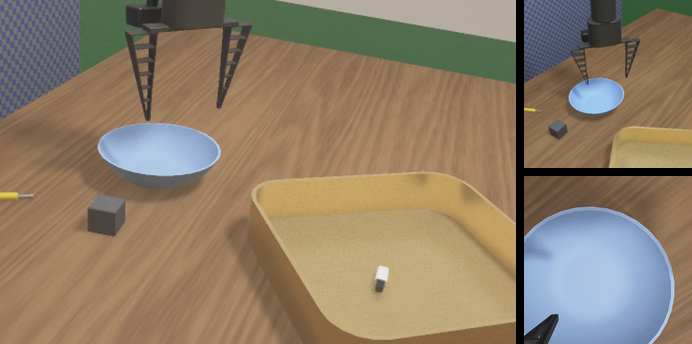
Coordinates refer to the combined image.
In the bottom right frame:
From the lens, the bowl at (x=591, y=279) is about 18.1cm away.
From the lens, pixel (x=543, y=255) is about 16.0cm away.
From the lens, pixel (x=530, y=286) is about 16.0cm away.
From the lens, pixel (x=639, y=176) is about 17.2cm away.
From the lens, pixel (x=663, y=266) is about 14.9cm away.
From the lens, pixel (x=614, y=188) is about 17.2cm away.
